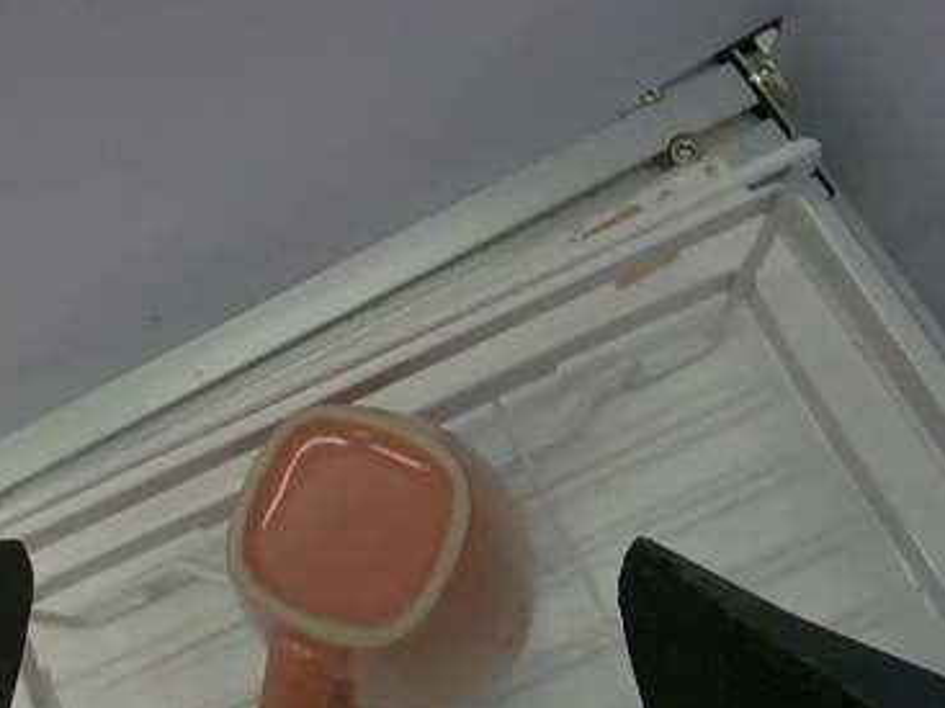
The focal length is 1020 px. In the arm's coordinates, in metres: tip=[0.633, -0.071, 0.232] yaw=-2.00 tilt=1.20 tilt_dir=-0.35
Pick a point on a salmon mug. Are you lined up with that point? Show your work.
Salmon mug: pixel (377, 541)
Where the gripper would land if it went straight down: (383, 604)
Error right in the image ≈ 0.000 m
Error up in the image ≈ 0.013 m
Image right, in the arm's axes = (cos(yaw), sin(yaw)) = (cos(-2.00), sin(-2.00)) = (-0.416, -0.909)
Image up, in the arm's axes = (-sin(yaw), cos(yaw)) = (0.909, -0.416)
Move = error right × image right + error up × image up = 0.000 × (-0.416, -0.909) + 0.013 × (0.909, -0.416) = (0.012, -0.005) m
Target = tip + move = (0.633, -0.071) + (0.012, -0.005) = (0.645, -0.076) m
Length of the move = √(0.012² + (-0.005)²) = 0.013 m
Lined up (within 0.02 m)? 0.013 < 0.02, so yes
